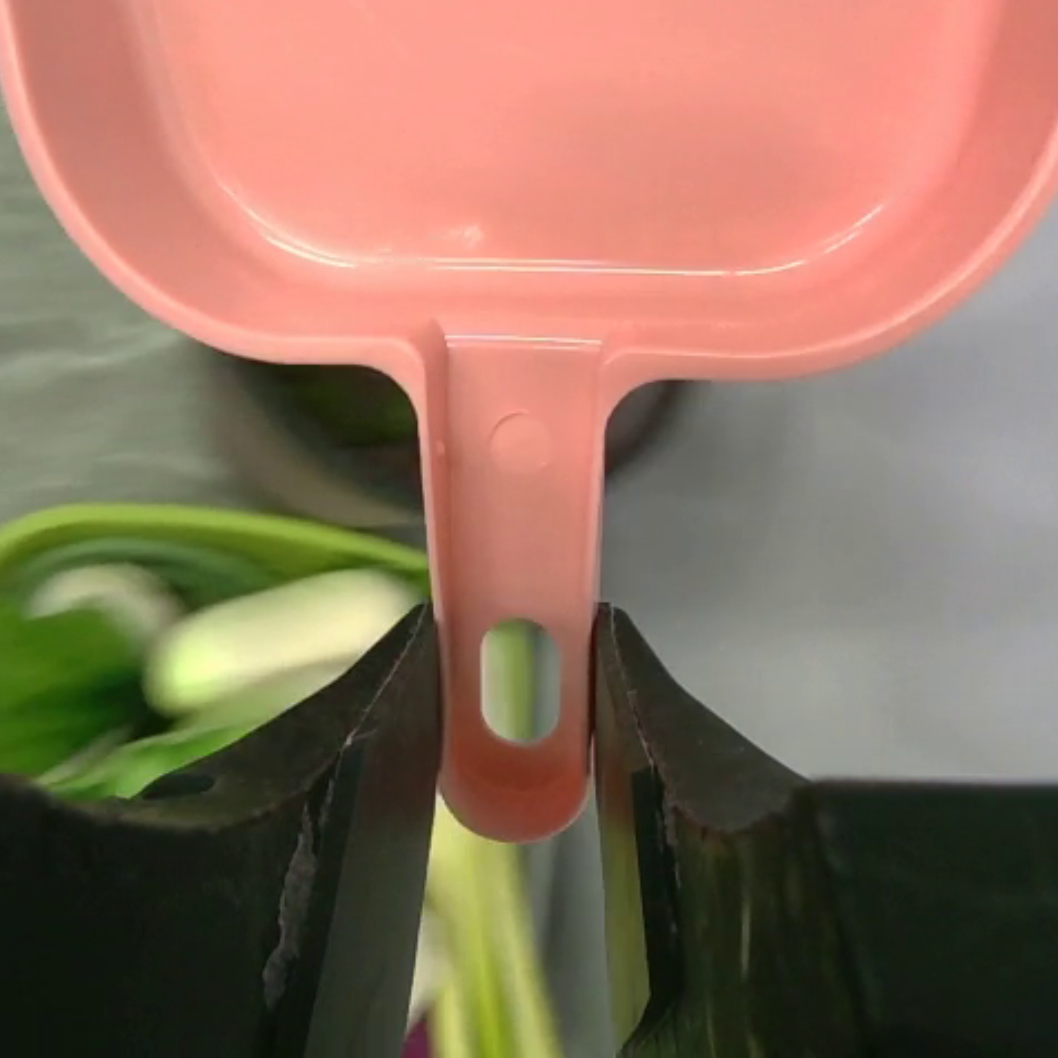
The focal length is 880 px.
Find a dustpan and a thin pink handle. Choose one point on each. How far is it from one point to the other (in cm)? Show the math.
Dustpan: pixel (541, 203), depth ~ 13.3 cm
Thin pink handle: pixel (516, 414), depth ~ 12.4 cm
Offset in the image plane ~ 3.4 cm
Depth offset = 13.3 - 12.4 = 0.9 cm
Total distance = sqrt(offset in the image plane**2 + depth offset**2) = sqrt(3.4**2 + 0.9**2) = 3.5 cm
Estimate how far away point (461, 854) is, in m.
0.42
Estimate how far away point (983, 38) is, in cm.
11.5
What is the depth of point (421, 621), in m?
0.13
